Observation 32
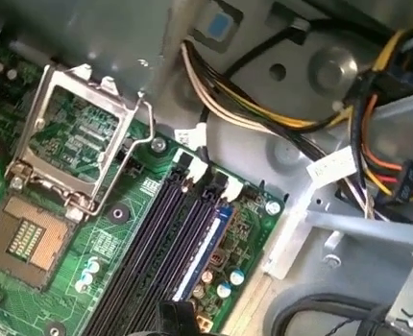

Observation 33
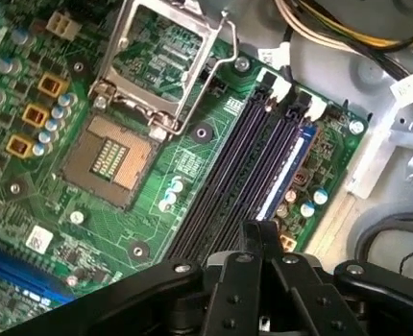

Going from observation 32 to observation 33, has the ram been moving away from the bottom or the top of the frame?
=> the bottom
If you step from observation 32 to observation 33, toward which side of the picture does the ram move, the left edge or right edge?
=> right edge
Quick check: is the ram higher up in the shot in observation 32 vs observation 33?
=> no
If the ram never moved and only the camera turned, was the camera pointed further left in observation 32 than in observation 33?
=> no
